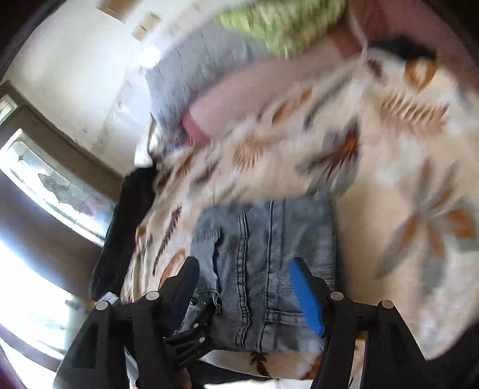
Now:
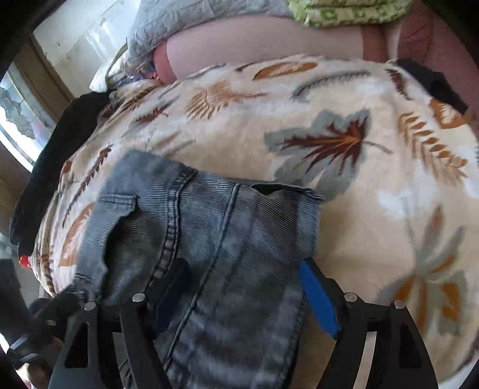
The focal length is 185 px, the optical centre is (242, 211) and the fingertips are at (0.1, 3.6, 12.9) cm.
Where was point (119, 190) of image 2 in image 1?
[207, 231]
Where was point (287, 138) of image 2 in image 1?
[309, 165]
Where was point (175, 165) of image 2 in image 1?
[241, 205]
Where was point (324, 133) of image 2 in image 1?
[331, 150]
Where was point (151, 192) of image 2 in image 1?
[229, 224]
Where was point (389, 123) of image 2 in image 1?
[373, 118]
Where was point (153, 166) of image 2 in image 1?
[227, 210]
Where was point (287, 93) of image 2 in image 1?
[299, 129]
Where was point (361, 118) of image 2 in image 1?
[352, 125]
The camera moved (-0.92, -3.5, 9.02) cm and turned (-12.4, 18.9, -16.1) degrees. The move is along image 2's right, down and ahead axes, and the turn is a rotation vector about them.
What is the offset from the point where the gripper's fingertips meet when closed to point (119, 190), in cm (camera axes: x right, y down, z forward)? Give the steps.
Same point in image 1: (207, 231)
Lens distortion: too large to triangulate
Estimated depth ≈ 14.7 cm
Right of the camera ≈ -11.7 cm
Down from the camera ≈ -1.9 cm
From the fingertips = (right, down, depth) - fingertips = (-11.7, -1.9, 14.7) - (0.1, 3.6, 12.9) = (-11.8, -5.5, 1.8) cm
Between the fingers? no
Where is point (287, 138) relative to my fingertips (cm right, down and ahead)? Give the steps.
Same point in image 1: (309, 165)
Lens distortion: too large to triangulate
Estimated depth ≈ 19.5 cm
Right of the camera ≈ 5.1 cm
Down from the camera ≈ -8.2 cm
From the fingertips = (right, down, depth) - fingertips = (5.1, -8.2, 19.5) - (0.1, 3.6, 12.9) = (5.0, -11.8, 6.6) cm
Between the fingers? no
